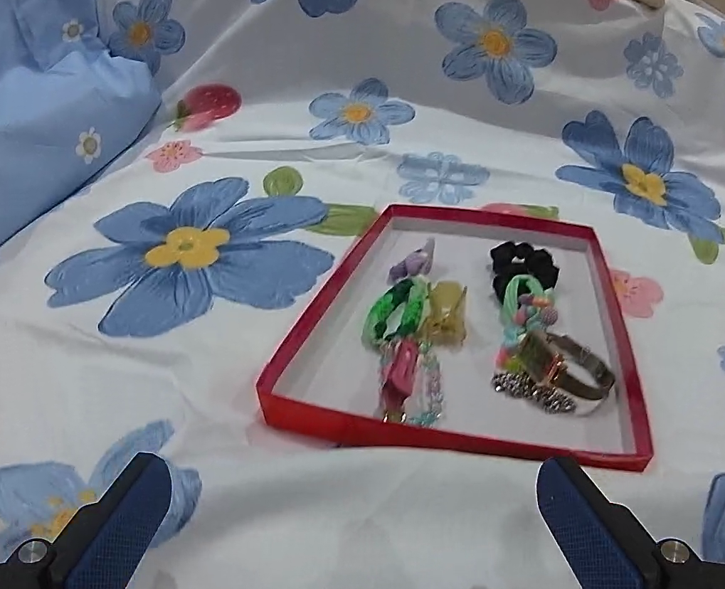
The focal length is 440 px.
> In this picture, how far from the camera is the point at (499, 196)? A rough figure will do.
From the lens, the point at (499, 196) is about 49 cm away.
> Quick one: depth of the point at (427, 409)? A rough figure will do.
In this image, the depth of the point at (427, 409) is roughly 24 cm.
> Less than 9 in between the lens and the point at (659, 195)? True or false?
False.
